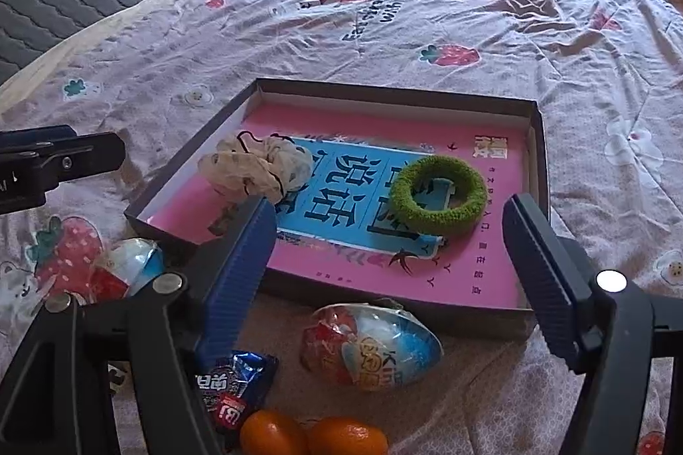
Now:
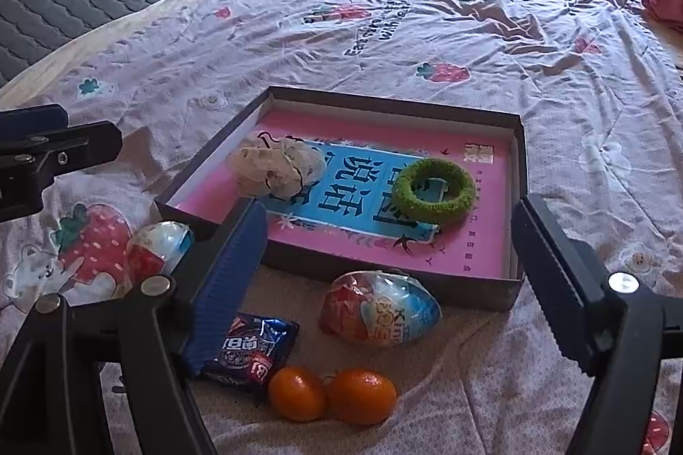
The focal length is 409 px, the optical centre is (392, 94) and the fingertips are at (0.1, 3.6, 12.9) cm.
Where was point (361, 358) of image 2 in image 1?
[349, 400]
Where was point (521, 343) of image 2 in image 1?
[539, 383]
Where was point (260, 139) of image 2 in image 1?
[238, 141]
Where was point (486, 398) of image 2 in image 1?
[495, 449]
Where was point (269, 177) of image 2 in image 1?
[246, 184]
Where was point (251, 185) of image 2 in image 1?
[229, 193]
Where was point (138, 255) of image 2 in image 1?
[100, 278]
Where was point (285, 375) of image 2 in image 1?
[257, 421]
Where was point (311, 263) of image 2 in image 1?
[291, 286]
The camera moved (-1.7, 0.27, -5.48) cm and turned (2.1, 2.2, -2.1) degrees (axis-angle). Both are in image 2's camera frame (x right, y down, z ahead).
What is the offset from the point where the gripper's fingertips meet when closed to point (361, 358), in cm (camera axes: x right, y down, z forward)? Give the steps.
Same point in image 1: (349, 400)
Lens distortion: too large to triangulate
Depth by eye ≈ 22.8 cm
Right of the camera ≈ -2.0 cm
Down from the camera ≈ 17.4 cm
From the fingertips = (right, down, depth) - fingertips = (-2.0, 17.4, 22.8) - (0.1, 3.6, 12.9) = (-2.1, 13.8, 9.9) cm
Would the fingertips close on that exact spot? no
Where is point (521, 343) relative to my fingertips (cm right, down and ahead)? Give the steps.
Same point in image 1: (539, 383)
Lens distortion: too large to triangulate
Depth by eye ≈ 22.4 cm
Right of the camera ≈ 8.5 cm
Down from the camera ≈ 16.5 cm
From the fingertips = (right, down, depth) - fingertips = (8.5, 16.5, 22.4) - (0.1, 3.6, 12.9) = (8.4, 12.9, 9.5) cm
Would the fingertips close on that exact spot? no
